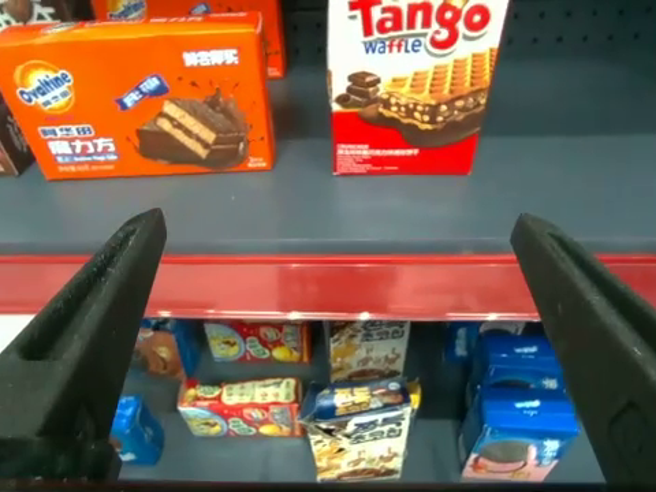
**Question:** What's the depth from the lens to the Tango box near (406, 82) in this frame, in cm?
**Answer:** 27.8 cm

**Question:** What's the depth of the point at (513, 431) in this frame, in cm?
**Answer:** 48.2 cm

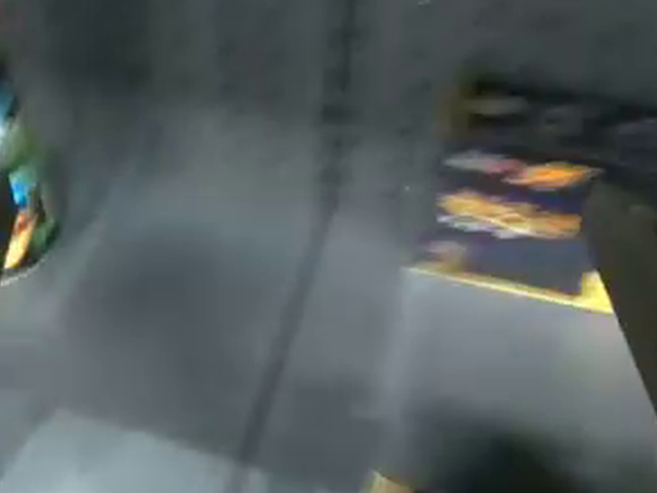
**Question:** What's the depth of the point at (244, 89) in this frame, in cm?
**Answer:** 37.3 cm

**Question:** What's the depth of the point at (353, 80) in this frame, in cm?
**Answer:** 35.2 cm

